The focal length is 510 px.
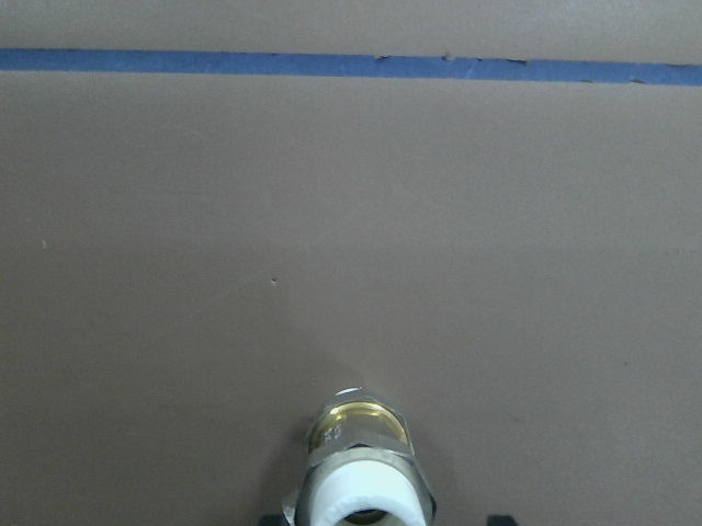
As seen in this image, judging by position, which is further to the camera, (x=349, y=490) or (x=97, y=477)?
(x=97, y=477)

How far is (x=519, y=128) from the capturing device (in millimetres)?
231

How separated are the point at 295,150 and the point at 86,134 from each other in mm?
92

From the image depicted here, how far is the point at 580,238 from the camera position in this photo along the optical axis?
232 mm

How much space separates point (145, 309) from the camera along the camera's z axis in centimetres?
22.5

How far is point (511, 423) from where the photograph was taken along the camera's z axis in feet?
0.757

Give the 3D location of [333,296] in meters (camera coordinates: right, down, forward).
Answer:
(-0.008, 0.014, 0.228)

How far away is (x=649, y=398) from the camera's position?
23.3 centimetres

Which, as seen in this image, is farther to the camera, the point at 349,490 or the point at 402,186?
the point at 402,186

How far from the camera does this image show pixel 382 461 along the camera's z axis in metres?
0.152

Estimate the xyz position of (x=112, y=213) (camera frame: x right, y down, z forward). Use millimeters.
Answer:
(-105, -23, 224)

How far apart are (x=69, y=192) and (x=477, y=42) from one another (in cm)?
19.3

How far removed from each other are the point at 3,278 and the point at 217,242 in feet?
0.309

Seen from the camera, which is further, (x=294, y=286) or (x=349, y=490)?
(x=294, y=286)

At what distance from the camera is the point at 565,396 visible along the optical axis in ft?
0.760

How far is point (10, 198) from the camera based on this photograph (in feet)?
0.730

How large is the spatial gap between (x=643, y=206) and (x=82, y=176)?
25.2cm

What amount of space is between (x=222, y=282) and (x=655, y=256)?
0.197m

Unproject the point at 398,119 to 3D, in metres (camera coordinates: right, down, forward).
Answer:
(0.021, -0.066, 0.229)

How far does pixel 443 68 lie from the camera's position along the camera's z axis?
0.755 feet

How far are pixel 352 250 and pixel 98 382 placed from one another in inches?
4.96
